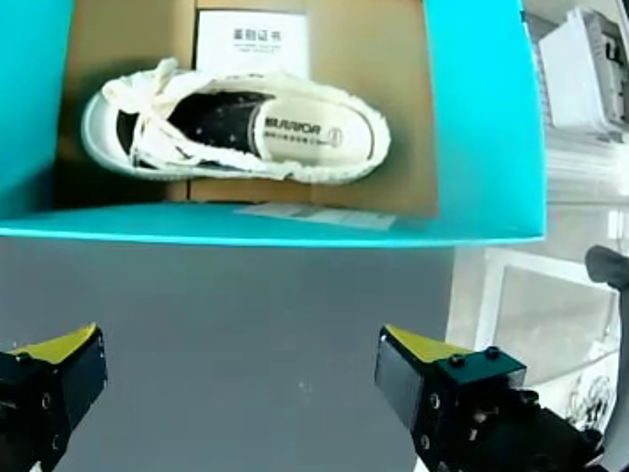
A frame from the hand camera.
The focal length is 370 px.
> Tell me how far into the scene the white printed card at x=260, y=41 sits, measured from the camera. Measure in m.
Around 0.328 m.
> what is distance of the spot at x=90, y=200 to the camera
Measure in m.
Around 0.308 m.
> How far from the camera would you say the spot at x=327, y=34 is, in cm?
Around 33.9 cm.
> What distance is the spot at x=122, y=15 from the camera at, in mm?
Around 294 mm.
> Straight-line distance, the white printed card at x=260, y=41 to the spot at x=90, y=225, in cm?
Around 24.5 cm.
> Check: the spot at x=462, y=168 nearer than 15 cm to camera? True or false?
False.
